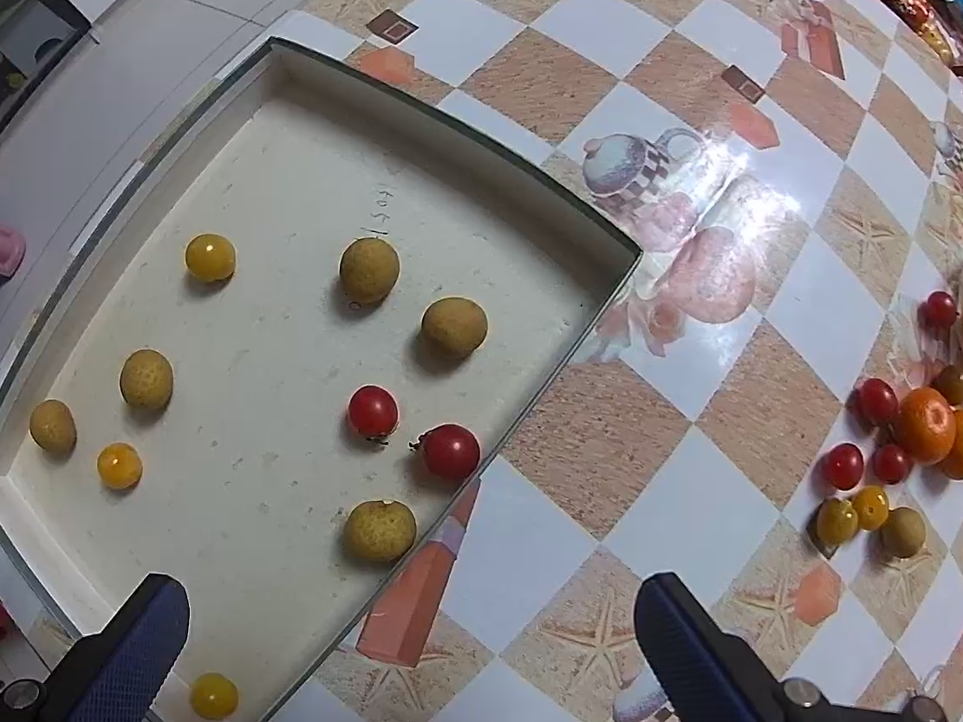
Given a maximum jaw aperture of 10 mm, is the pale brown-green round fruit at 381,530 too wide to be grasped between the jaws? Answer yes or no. Yes.
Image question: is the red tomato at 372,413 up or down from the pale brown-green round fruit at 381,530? Up.
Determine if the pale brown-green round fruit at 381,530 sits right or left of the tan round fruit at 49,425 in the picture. Right.
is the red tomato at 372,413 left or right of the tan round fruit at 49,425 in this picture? Right.
